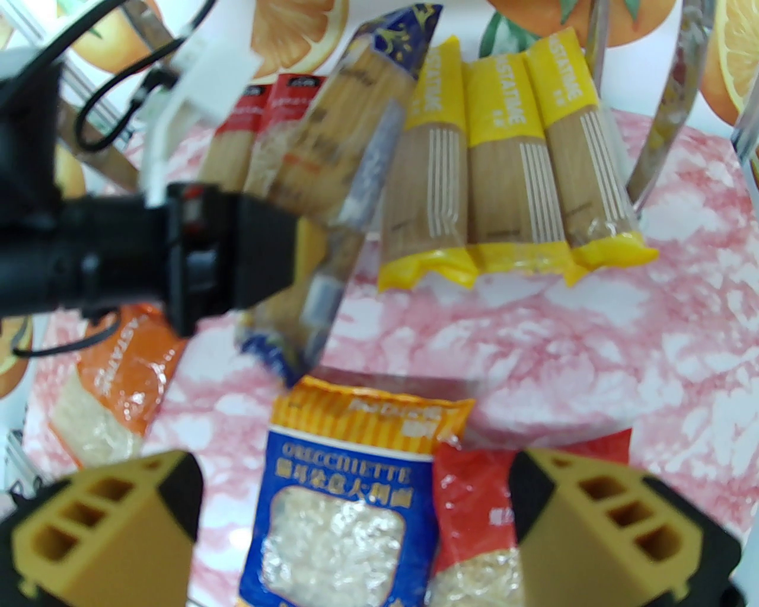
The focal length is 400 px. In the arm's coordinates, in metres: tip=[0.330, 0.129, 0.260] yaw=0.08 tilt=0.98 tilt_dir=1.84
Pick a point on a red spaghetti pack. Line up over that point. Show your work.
Red spaghetti pack: pixel (478, 572)
Going straight down, the gripper lands at: (438, 476)
Error right in the picture ≈ 0.030 m
Error up in the picture ≈ -0.085 m
Picture right, in the arm's axes = (cos(yaw), sin(yaw)) = (cos(0.08), sin(0.08)) = (0.997, 0.080)
Picture up, in the arm's axes = (-sin(yaw), cos(yaw)) = (-0.080, 0.997)
Move = error right × picture right + error up × picture up = 0.030 × (0.997, 0.080) + (-0.085) × (-0.080, 0.997) = (0.037, -0.082) m
Target = tip + move = (0.330, 0.129) + (0.037, -0.082) = (0.367, 0.047) m
Length of the move = √(0.037² + (-0.082)²) = 0.090 m
Lined up before the move (within 0.02 m)? 0.090 ≥ 0.02, so no
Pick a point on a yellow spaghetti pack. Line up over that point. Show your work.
Yellow spaghetti pack: pixel (602, 228)
Going straight down, the gripper lands at: (438, 476)
Error right in the picture ≈ 0.146 m
Error up in the picture ≈ 0.152 m
Picture right, in the arm's axes = (cos(yaw), sin(yaw)) = (cos(0.08), sin(0.08)) = (0.997, 0.080)
Picture up, in the arm's axes = (-sin(yaw), cos(yaw)) = (-0.080, 0.997)
Move = error right × picture right + error up × picture up = 0.146 × (0.997, 0.080) + 0.152 × (-0.080, 0.997) = (0.133, 0.163) m
Target = tip + move = (0.330, 0.129) + (0.133, 0.163) = (0.463, 0.292) m
Length of the move = √(0.133² + 0.163²) = 0.210 m
Lined up before the move (within 0.02 m)? 0.210 ≥ 0.02, so no
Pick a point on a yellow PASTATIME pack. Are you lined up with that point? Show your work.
Yellow PASTATIME pack: pixel (501, 110)
Going straight down, the gripper lands at: (438, 476)
Error right in the picture ≈ 0.101 m
Error up in the picture ≈ 0.298 m
Picture right, in the arm's axes = (cos(yaw), sin(yaw)) = (cos(0.08), sin(0.08)) = (0.997, 0.080)
Picture up, in the arm's axes = (-sin(yaw), cos(yaw)) = (-0.080, 0.997)
Move = error right × picture right + error up × picture up = 0.101 × (0.997, 0.080) + 0.298 × (-0.080, 0.997) = (0.077, 0.305) m
Target = tip + move = (0.330, 0.129) + (0.077, 0.305) = (0.407, 0.434) m
Length of the move = √(0.077² + 0.305²) = 0.315 m
Lined up (within 0.02 m)? 0.315 ≥ 0.02, so no
